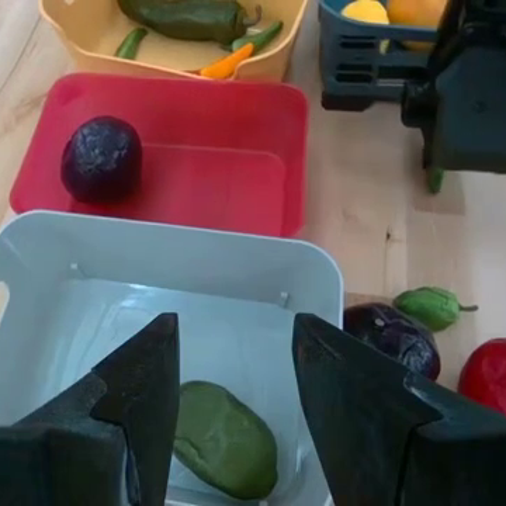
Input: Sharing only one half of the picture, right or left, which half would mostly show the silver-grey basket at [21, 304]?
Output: left
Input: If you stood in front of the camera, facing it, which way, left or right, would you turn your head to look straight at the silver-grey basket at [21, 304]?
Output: right
